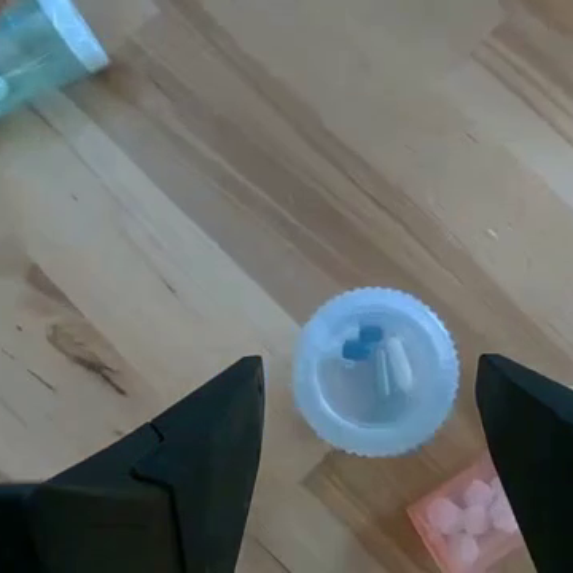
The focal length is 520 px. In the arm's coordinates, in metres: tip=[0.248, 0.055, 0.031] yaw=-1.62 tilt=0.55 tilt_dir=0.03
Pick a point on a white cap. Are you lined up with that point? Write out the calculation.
White cap: at (81, 45)
Where the gripper would land: (373, 377)
Offset right in the picture ≈ -0.089 m
Offset up in the picture ≈ 0.100 m
Picture right, in the arm's axes = (cos(yaw), sin(yaw)) = (cos(-1.62), sin(-1.62)) = (-0.049, -0.999)
Picture up, in the arm's axes = (-sin(yaw), cos(yaw)) = (0.999, -0.049)
Move = offset right · picture right + offset up · picture up = -0.089 · (-0.049, -0.999) + 0.100 · (0.999, -0.049) = (0.104, 0.084) m
New position = tip + move = (0.248, 0.055) + (0.104, 0.084) = (0.352, 0.139) m
Distance to move = √(0.104² + 0.084²) = 0.134 m
Lined up (within 0.02 m)? 0.134 ≥ 0.02, so no
